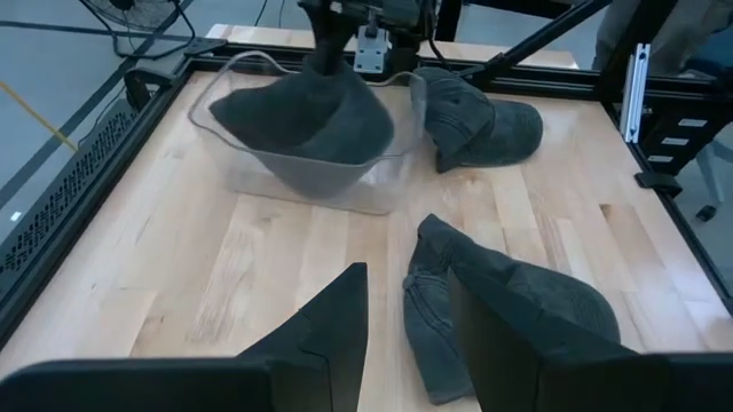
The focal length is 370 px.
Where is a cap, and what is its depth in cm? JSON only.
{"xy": [314, 118], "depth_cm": 41.0}
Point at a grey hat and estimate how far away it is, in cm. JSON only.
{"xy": [485, 131], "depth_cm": 50.9}
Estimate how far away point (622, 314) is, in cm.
38.8
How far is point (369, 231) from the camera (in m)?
0.442
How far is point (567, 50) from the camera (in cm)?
75.7
